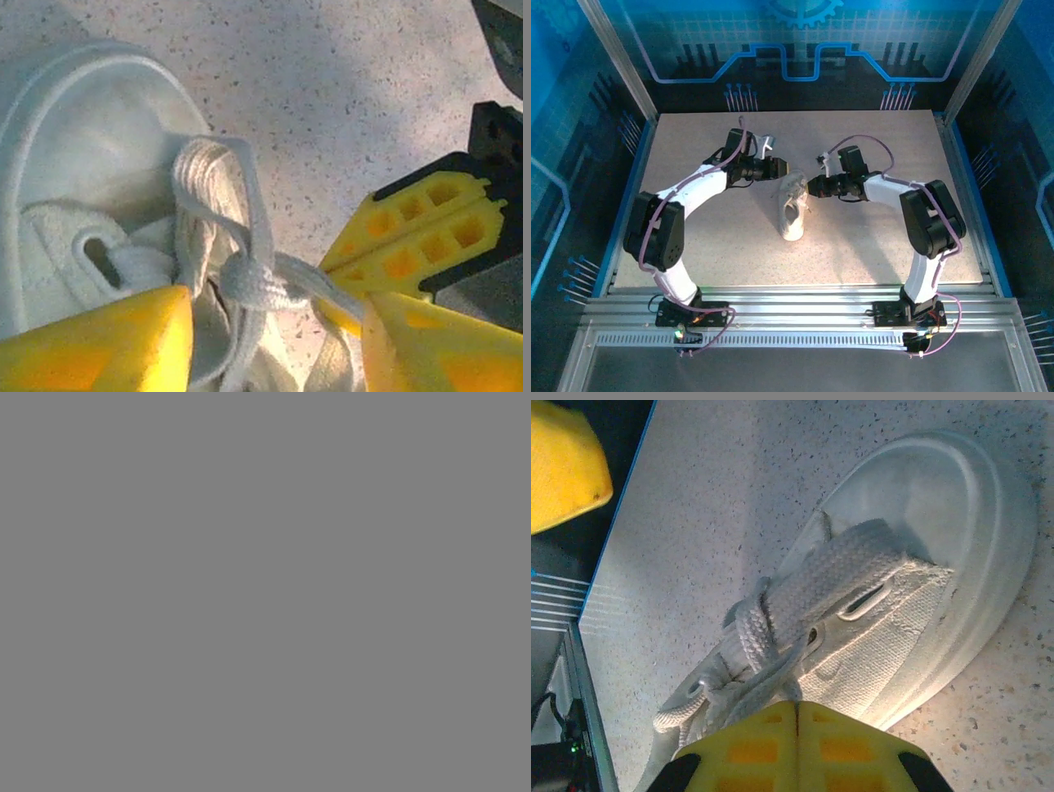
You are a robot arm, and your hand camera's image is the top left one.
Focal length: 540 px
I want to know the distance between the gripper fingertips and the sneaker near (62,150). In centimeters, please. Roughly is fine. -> 10 centimeters
